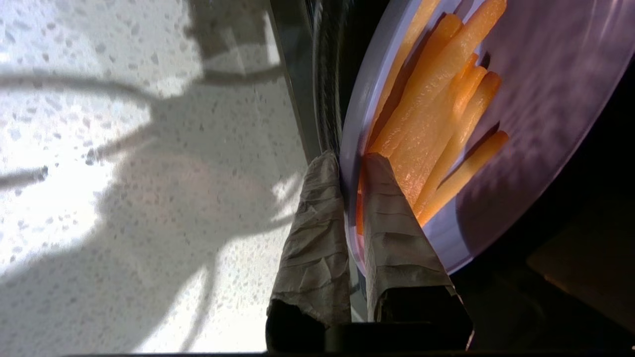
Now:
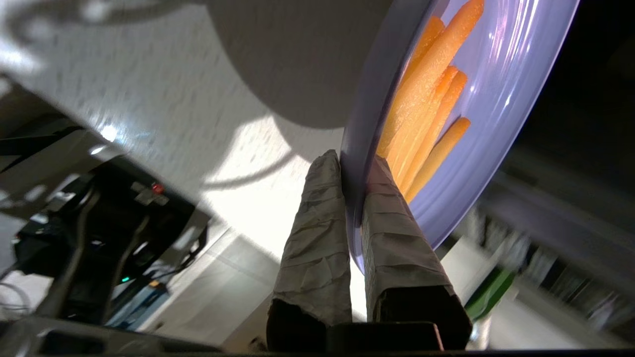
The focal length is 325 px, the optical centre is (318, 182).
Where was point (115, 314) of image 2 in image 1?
out of view
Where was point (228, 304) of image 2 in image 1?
out of view
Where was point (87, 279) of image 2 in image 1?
out of view
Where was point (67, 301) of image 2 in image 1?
out of view
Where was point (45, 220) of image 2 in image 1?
out of view
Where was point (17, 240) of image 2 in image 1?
out of view
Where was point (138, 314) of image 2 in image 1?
out of view
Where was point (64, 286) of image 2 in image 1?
out of view
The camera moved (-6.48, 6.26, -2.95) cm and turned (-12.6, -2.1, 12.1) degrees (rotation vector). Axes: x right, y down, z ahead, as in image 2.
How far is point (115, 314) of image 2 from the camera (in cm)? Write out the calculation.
Same point in image 1: out of view, so can't triangulate
Depth ~ 88.2 cm
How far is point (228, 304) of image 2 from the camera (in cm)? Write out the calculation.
Same point in image 1: out of view, so can't triangulate
Depth ~ 161.0 cm
